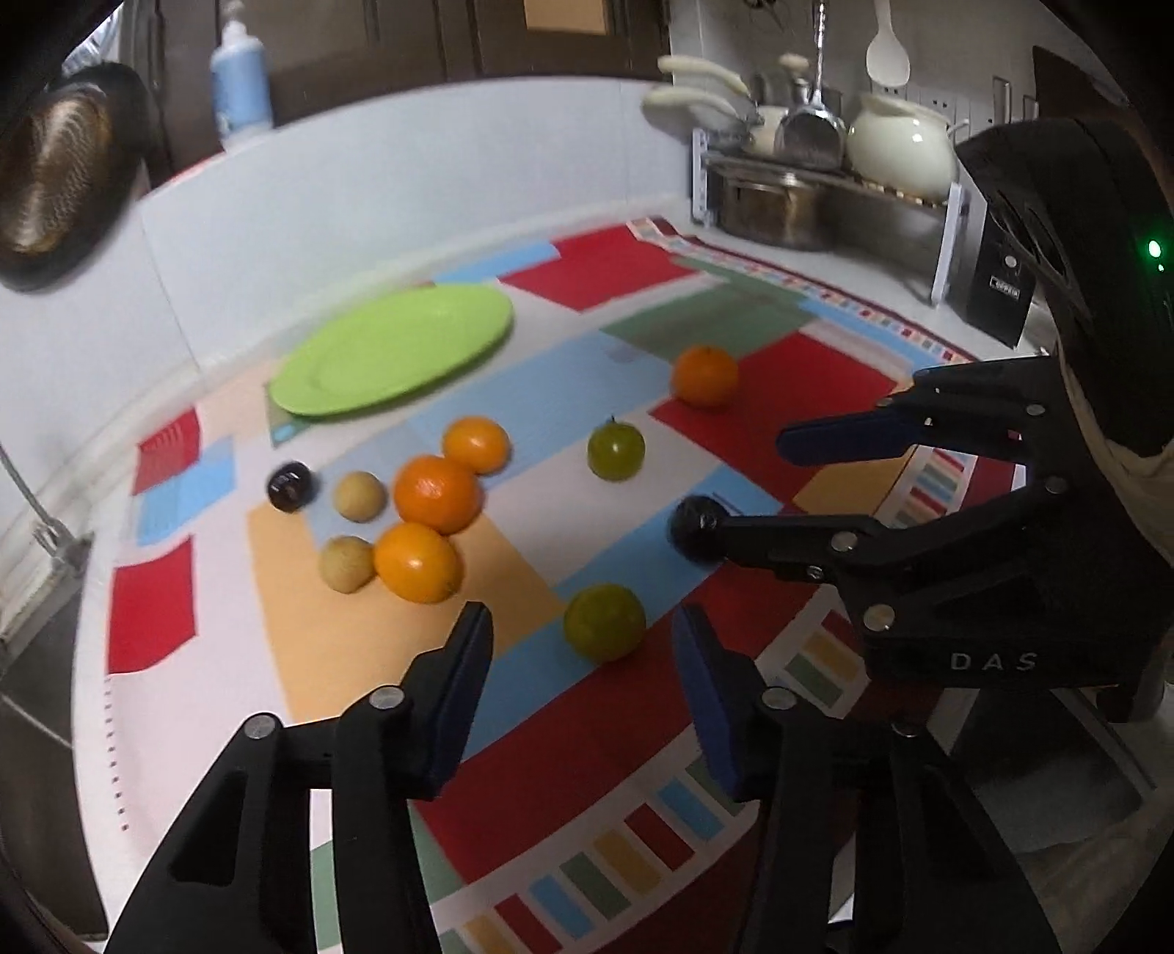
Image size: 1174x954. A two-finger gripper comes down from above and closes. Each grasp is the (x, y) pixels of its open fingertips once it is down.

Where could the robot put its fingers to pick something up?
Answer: [[373, 608], [476, 544]]

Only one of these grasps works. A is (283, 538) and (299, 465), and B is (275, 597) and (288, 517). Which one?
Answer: A

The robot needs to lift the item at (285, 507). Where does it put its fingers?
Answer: [[257, 509], [342, 478]]

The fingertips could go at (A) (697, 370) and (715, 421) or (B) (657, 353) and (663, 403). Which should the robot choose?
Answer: A

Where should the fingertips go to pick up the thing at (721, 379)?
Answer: [[638, 391], [767, 395]]

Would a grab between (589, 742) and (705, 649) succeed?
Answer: No

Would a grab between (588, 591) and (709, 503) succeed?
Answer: No

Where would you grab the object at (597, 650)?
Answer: [[538, 638], [672, 627]]

